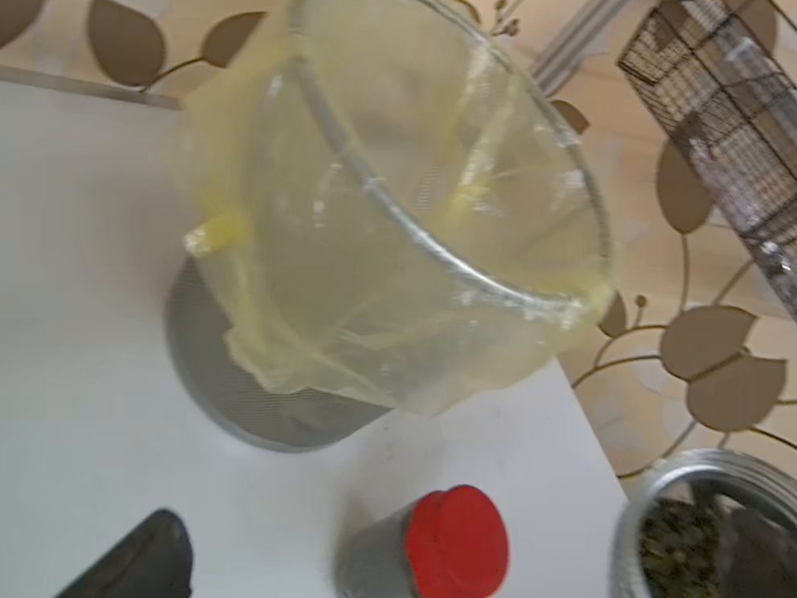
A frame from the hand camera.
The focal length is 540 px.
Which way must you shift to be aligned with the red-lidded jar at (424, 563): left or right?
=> Left.
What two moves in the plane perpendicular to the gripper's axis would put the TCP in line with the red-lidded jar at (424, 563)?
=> Left: 1 in, down: 10 in.
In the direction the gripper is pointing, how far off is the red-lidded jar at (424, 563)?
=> Around 6 in.
